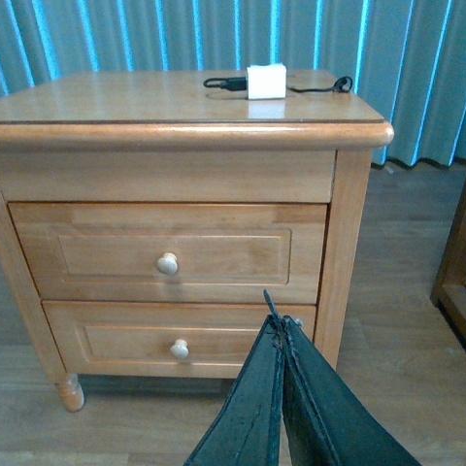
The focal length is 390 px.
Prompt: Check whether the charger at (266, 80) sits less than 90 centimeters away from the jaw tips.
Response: Yes.

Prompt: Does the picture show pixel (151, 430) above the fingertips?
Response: No.

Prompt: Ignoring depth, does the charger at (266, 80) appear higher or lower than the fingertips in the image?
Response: Higher.

